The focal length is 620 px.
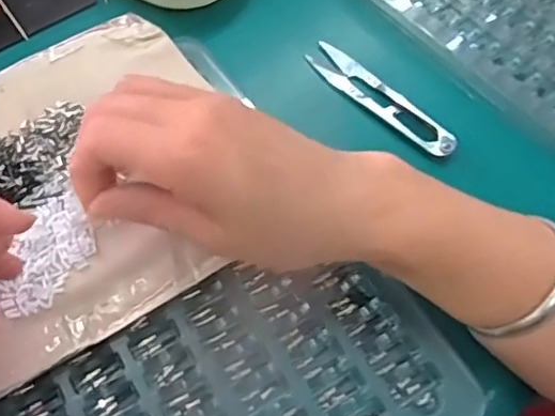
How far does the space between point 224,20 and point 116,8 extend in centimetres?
7.7

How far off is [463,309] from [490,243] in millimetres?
33

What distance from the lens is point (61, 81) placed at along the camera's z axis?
1.169ft

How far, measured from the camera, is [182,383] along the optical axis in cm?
31.0

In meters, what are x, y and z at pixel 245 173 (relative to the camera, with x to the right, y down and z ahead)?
(-0.015, -0.015, 0.267)

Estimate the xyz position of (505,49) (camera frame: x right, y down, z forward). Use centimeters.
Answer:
(13.9, -10.3, 43.1)

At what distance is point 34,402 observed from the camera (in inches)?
11.63

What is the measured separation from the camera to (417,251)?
29.3cm

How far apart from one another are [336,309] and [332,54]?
6.78 inches

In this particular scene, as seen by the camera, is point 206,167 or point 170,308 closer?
point 206,167

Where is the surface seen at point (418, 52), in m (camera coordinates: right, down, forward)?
(0.090, -0.105, 0.437)

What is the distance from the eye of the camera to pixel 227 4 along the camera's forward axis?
43.5 centimetres

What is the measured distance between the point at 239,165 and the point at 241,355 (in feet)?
0.345

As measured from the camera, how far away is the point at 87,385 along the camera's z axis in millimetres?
301

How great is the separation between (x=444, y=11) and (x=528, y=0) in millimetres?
56

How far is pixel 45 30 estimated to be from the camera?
0.396 meters

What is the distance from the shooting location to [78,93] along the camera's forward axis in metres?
0.355

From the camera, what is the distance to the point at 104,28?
37.7 cm

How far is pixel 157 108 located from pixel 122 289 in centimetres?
9.8
